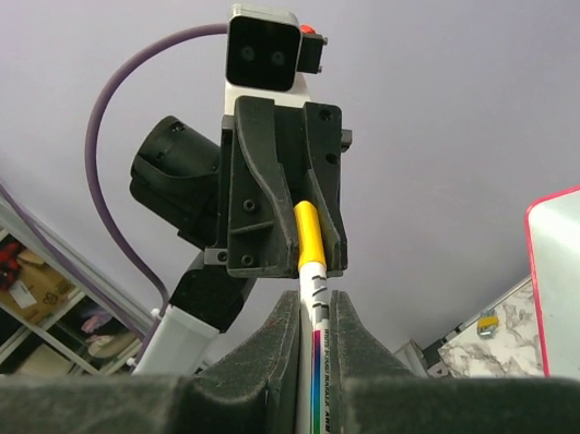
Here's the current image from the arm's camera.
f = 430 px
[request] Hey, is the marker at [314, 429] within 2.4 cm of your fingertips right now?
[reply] no
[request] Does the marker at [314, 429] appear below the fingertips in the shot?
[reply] yes
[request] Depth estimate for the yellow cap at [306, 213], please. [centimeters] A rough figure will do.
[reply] 18
